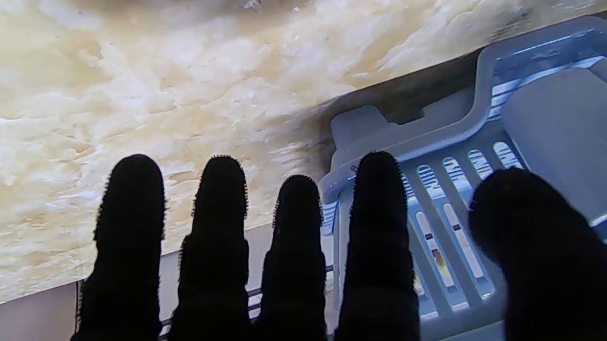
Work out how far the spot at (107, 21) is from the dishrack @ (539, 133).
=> 260 millimetres.
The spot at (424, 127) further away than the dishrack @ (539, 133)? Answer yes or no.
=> Yes.
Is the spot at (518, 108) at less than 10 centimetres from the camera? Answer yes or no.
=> No.
